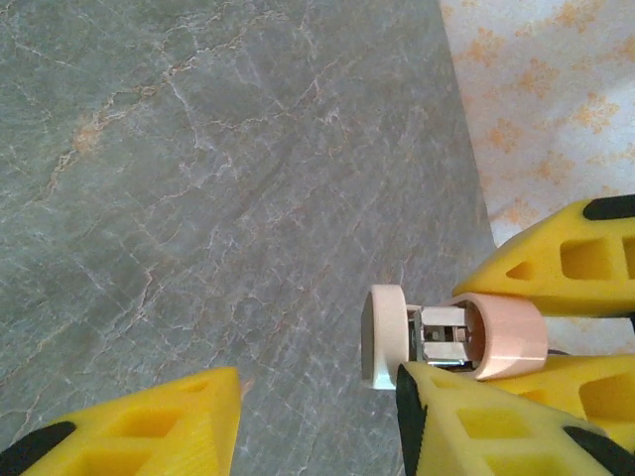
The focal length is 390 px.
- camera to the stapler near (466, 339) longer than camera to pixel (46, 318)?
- no
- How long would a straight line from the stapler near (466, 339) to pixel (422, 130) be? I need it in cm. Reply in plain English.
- The vector from the stapler near (466, 339) to pixel (422, 130) has a length of 42.4 cm.
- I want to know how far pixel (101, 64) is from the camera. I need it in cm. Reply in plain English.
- Pixel (101, 64) lies at roughly 19.6 cm from the camera.
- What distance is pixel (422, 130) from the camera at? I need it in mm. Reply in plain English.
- The distance from the camera to pixel (422, 130) is 481 mm.
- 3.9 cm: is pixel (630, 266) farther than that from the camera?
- yes
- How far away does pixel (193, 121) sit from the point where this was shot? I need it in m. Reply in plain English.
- Relative to the camera, pixel (193, 121) sits at a depth of 0.234 m.
